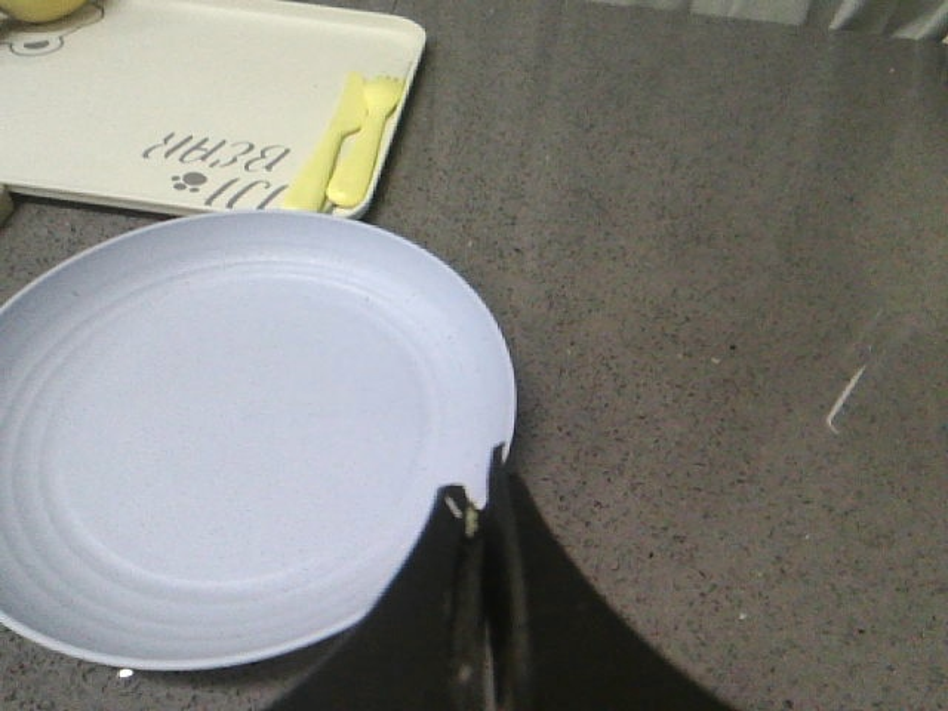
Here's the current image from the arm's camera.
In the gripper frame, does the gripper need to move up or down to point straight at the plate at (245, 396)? It's down.
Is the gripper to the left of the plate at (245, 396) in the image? No.
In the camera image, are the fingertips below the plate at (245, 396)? Yes.
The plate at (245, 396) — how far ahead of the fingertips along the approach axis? 0.201 metres in the pointing direction.
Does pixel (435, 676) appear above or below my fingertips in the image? In the image, pixel (435, 676) is below the fingertips.
